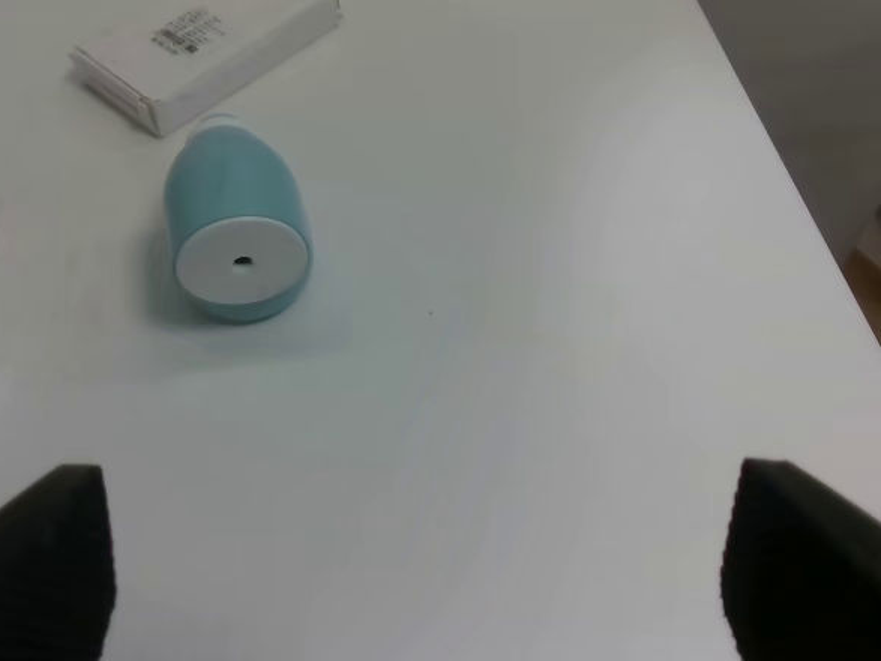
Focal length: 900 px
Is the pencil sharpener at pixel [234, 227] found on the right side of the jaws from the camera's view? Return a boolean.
False

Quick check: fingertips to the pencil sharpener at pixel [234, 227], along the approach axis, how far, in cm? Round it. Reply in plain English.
Counting only the direction the gripper points, the pencil sharpener at pixel [234, 227] is ahead of the jaw tips by 27 centimetres.

